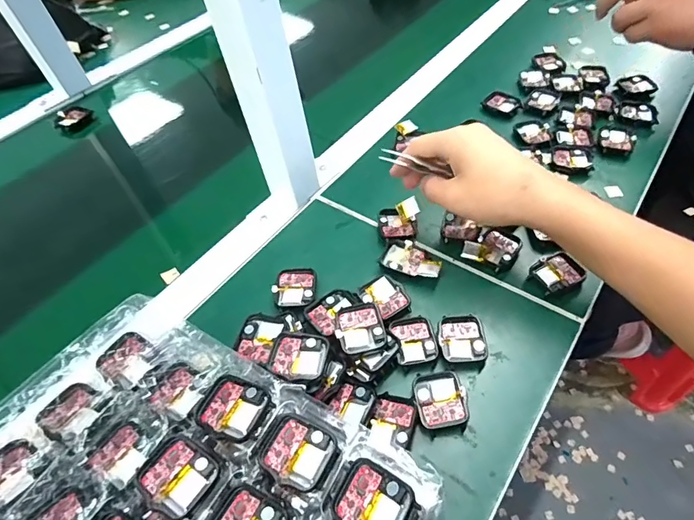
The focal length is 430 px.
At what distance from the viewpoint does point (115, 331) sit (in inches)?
13.75

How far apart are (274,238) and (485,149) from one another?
0.749 feet

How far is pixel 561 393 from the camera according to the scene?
1028 millimetres

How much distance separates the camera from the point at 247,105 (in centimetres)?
39.8

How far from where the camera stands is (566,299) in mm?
371

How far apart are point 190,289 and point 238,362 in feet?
0.367

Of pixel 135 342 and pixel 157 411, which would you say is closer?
pixel 157 411

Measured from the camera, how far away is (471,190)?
343 millimetres

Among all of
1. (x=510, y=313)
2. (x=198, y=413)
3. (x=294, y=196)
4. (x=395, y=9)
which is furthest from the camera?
(x=395, y=9)

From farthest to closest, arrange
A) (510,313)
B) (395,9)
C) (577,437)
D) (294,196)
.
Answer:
(395,9) → (577,437) → (294,196) → (510,313)

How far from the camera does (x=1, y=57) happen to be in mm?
711

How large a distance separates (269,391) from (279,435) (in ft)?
0.101

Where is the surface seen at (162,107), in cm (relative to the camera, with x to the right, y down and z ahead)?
(-32.4, -26.9, 81.2)

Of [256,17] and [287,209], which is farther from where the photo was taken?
[287,209]

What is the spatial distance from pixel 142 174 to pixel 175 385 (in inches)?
24.12

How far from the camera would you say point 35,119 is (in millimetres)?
667

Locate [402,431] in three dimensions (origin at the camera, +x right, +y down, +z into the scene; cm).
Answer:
(4.1, 12.4, 30.4)

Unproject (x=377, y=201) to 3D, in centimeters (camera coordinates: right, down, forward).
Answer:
(3.5, -6.1, 46.0)

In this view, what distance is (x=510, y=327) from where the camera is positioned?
1.184ft

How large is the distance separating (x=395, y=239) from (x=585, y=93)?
34.5cm

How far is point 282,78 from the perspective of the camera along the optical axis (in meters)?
0.380

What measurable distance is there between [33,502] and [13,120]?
615 mm

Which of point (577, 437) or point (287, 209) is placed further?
point (577, 437)
